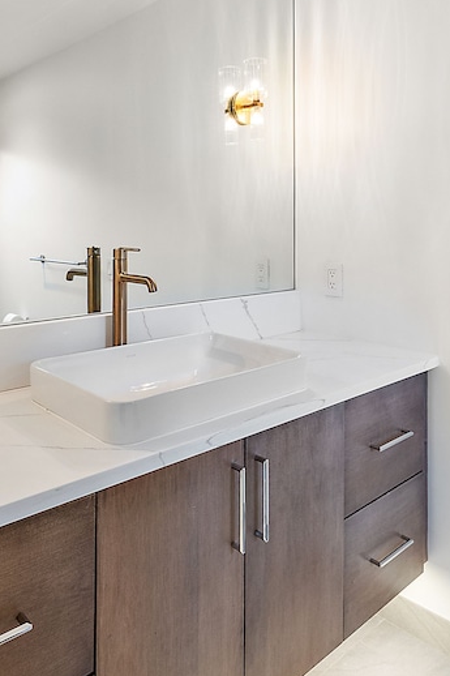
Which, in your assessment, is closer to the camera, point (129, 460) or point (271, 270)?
point (129, 460)

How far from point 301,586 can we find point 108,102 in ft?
4.37

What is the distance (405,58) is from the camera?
1.74 m

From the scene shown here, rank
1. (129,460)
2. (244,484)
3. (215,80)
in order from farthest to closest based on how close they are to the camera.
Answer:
(215,80)
(244,484)
(129,460)

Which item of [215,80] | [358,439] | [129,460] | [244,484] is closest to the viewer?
[129,460]

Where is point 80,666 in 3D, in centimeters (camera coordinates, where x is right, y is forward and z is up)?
(-24, 107, -52)

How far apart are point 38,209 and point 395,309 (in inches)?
44.9

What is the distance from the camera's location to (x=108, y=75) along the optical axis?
62.5 inches

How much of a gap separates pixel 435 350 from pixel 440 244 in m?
0.32

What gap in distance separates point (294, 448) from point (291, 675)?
51 centimetres

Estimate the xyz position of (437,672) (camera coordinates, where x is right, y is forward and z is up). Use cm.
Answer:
(60, 189, -92)

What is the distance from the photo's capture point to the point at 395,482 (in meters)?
1.77

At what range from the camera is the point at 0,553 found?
0.94 meters

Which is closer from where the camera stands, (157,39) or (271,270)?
(157,39)

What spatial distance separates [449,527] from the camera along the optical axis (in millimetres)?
1918

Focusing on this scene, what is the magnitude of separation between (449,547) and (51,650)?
131cm

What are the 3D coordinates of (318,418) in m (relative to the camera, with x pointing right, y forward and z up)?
(0.22, 1.44, -0.18)

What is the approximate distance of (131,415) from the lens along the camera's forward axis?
1.10 metres

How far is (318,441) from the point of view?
1.46m

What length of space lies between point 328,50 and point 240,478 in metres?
1.48

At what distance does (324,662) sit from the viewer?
1947 millimetres

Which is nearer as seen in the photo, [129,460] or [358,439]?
[129,460]

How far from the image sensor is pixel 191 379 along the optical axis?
1.71 m
